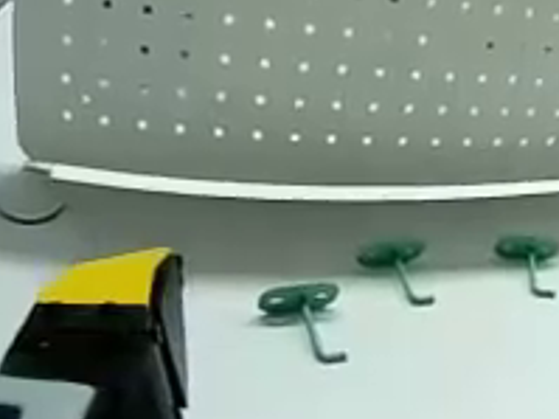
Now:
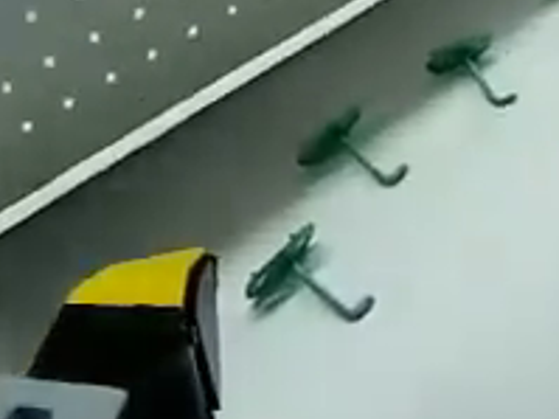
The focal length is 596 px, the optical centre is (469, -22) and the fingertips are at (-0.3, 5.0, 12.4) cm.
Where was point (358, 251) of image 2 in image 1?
[362, 330]
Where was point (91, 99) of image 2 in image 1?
[235, 141]
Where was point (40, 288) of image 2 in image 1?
[116, 227]
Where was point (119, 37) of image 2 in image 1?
[276, 111]
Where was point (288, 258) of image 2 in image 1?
[302, 299]
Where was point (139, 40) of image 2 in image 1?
[289, 122]
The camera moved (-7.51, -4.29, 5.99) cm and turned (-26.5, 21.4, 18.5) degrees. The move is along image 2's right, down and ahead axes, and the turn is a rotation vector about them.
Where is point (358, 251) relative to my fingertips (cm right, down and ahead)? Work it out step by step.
Match in image 1: (362, 330)
Lens distortion: too large to triangulate
Depth by eye ≈ 24.5 cm
Right of the camera ≈ -5.0 cm
Down from the camera ≈ 12.3 cm
From the fingertips = (right, down, depth) - fingertips = (-5.0, 12.3, 24.5) - (-0.3, 5.0, 12.4) = (-4.7, 7.3, 12.1) cm
Is that point where the fingertips would close? no
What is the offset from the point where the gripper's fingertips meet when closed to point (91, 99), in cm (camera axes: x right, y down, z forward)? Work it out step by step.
Match in image 1: (235, 141)
Lens distortion: too large to triangulate
Depth by eye ≈ 24.7 cm
Right of the camera ≈ -18.7 cm
Down from the camera ≈ 6.0 cm
From the fingertips = (right, down, depth) - fingertips = (-18.7, 6.0, 24.7) - (-0.3, 5.0, 12.4) = (-18.4, 1.0, 12.3) cm
Is that point where the fingertips would close? no
